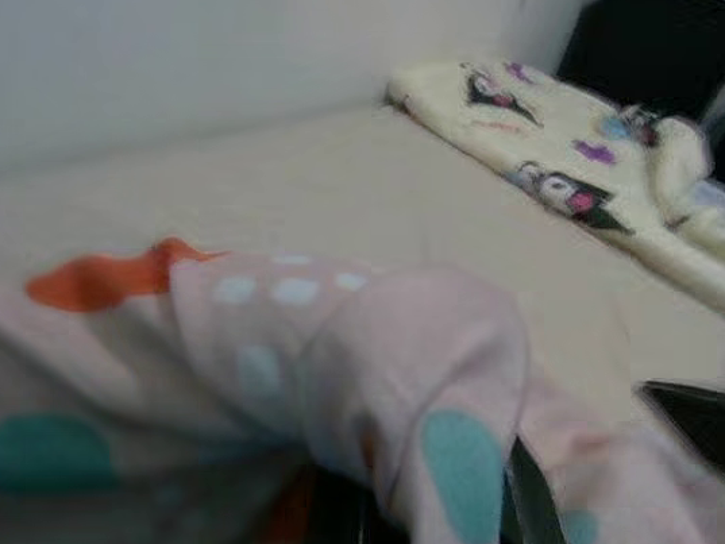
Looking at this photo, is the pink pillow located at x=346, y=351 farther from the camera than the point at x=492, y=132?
no
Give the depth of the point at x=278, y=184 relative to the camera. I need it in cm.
Roughly 87.5 centimeters from the viewpoint.
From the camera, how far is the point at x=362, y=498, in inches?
It's about 2.6 inches away.
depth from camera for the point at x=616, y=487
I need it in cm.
The camera is 10.1 centimeters from the point at x=616, y=487.
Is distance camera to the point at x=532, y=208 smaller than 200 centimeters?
yes
